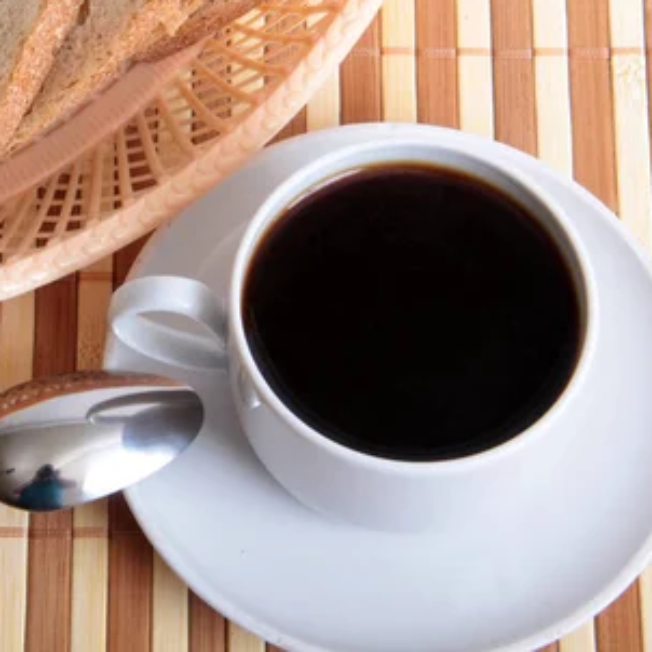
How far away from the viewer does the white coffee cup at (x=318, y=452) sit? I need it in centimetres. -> I'd estimate 38.2 centimetres.
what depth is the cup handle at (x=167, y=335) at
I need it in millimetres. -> Depth: 414 millimetres.
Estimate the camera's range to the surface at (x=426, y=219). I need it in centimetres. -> The camera is 39.4 centimetres from the surface at (x=426, y=219).
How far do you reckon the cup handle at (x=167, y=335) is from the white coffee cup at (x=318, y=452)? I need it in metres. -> About 0.047 metres apart.
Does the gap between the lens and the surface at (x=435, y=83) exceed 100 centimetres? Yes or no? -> No.
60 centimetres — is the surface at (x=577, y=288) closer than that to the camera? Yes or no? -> Yes.
